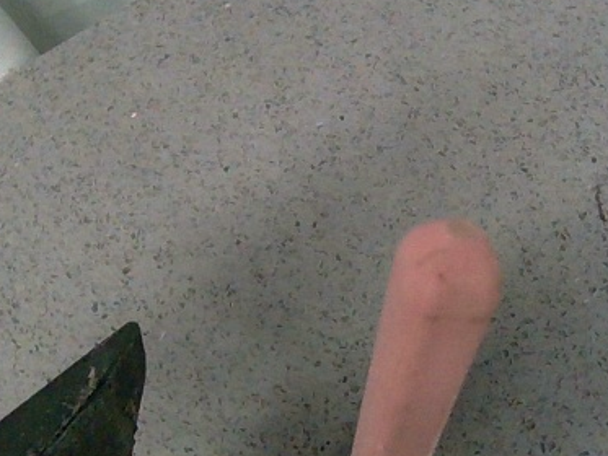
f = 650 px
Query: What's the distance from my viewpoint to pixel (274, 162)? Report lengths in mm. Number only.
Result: 287
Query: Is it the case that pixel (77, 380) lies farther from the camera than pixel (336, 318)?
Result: nope
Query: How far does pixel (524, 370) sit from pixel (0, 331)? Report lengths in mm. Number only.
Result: 214
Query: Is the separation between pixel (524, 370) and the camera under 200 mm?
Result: nope
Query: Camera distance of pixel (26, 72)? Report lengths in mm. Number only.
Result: 324
